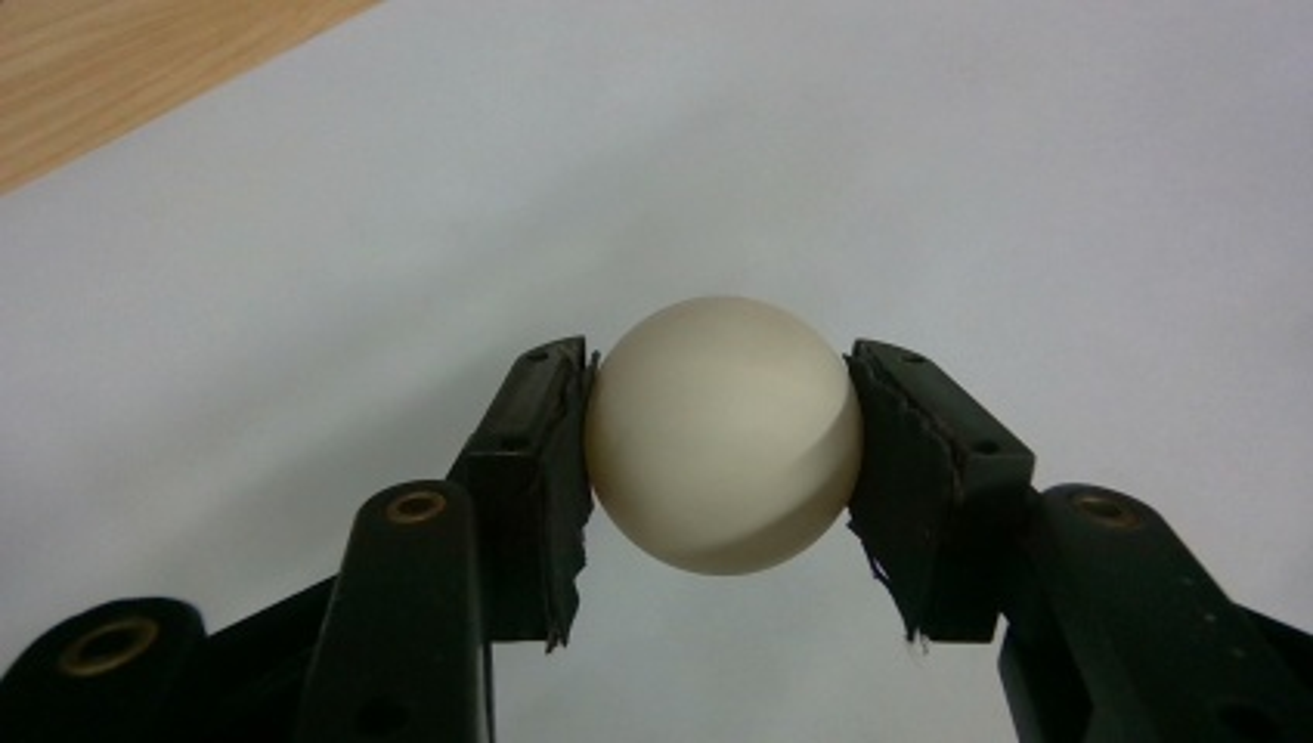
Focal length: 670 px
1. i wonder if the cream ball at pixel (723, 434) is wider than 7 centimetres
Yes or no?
No
